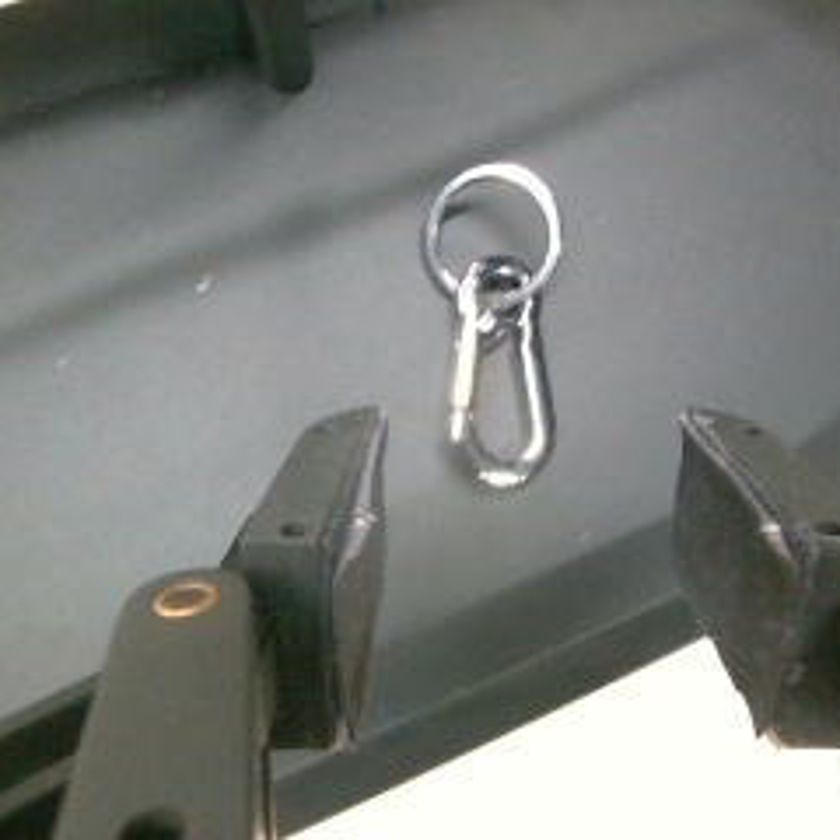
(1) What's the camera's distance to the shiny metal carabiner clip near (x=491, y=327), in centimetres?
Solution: 16.8
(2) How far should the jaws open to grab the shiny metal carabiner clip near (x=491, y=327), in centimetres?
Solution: 2.0
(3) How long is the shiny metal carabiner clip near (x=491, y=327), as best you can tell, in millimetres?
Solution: 51
